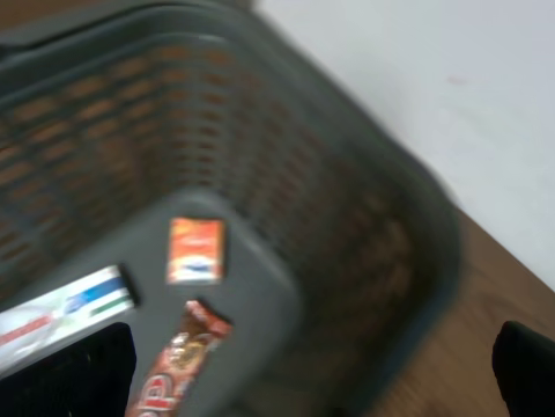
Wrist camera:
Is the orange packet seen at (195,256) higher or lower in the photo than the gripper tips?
higher
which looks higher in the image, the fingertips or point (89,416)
the fingertips
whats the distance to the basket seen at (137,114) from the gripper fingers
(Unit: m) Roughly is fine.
0.30
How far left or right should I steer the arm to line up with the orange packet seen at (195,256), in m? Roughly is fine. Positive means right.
-0.13
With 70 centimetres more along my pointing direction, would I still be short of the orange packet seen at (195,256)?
no
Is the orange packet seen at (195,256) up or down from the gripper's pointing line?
down
